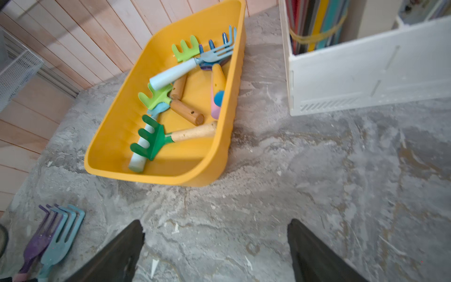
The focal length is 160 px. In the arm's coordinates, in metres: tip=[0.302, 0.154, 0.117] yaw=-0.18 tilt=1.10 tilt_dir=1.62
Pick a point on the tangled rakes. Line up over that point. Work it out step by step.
Tangled rakes: at (185, 111)
Where the gripper would land: (256, 239)
Error right in the image ≈ -0.098 m
Error up in the image ≈ 0.186 m
Image right, in the arm's axes = (cos(yaw), sin(yaw)) = (cos(-0.18), sin(-0.18)) = (0.984, -0.179)
Image up, in the arm's axes = (-sin(yaw), cos(yaw)) = (0.179, 0.984)
Move = error right × image right + error up × image up = -0.098 × (0.984, -0.179) + 0.186 × (0.179, 0.984) = (-0.063, 0.201) m
Goal = tip + move = (0.302, 0.154) + (-0.063, 0.201) = (0.239, 0.355) m
Length of the move = √((-0.063)² + 0.201²) = 0.211 m
Already lined up (within 0.02 m)? 0.211 ≥ 0.02, so no
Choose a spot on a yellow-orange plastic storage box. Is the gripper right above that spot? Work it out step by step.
Yellow-orange plastic storage box: at (117, 127)
Where the gripper would land: (256, 239)
Error right in the image ≈ -0.228 m
Error up in the image ≈ 0.171 m
Image right, in the arm's axes = (cos(yaw), sin(yaw)) = (cos(-0.18), sin(-0.18)) = (0.984, -0.179)
Image up, in the arm's axes = (-sin(yaw), cos(yaw)) = (0.179, 0.984)
Move = error right × image right + error up × image up = -0.228 × (0.984, -0.179) + 0.171 × (0.179, 0.984) = (-0.194, 0.209) m
Goal = tip + move = (0.302, 0.154) + (-0.194, 0.209) = (0.108, 0.363) m
Length of the move = √((-0.194)² + 0.209²) = 0.285 m
Lined up (within 0.02 m)? 0.285 ≥ 0.02, so no
